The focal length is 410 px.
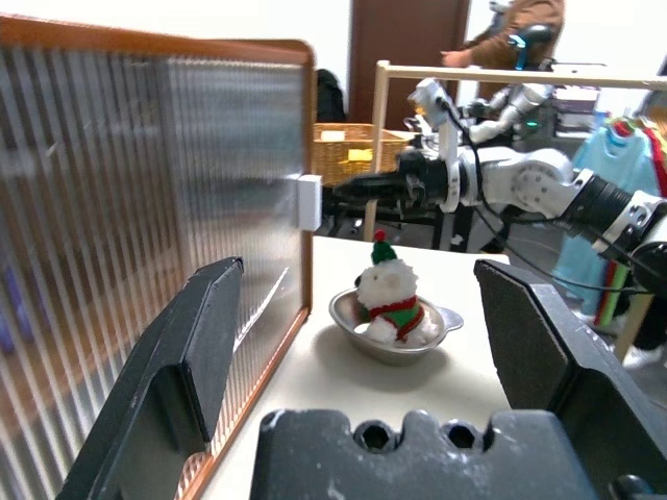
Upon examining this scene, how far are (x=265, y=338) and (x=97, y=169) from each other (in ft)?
0.855

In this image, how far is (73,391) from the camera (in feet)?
0.610

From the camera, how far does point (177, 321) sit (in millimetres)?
76

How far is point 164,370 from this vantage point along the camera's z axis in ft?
0.219

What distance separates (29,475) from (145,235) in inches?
4.59

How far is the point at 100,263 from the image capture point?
7.52 inches

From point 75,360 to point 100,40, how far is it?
141 millimetres

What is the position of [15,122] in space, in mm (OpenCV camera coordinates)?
(-113, -46, 145)

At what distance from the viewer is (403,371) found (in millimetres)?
424

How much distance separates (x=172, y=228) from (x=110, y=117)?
74mm

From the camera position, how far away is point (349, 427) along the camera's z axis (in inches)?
2.40

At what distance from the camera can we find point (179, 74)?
22.8 centimetres

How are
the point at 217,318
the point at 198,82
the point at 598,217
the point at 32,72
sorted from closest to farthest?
the point at 217,318, the point at 32,72, the point at 198,82, the point at 598,217

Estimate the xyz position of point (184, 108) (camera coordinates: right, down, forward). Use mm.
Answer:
(-86, -83, 237)

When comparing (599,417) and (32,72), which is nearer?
(599,417)

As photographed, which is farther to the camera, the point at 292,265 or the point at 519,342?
the point at 292,265

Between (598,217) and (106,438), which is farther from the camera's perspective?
(598,217)

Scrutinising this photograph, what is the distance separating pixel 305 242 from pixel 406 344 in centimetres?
16.6

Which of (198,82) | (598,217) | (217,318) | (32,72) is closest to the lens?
(217,318)

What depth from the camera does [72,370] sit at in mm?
183

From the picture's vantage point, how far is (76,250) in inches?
6.99

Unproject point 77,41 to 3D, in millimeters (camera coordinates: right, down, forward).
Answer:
(-102, -84, 163)

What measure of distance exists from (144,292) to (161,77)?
0.376ft
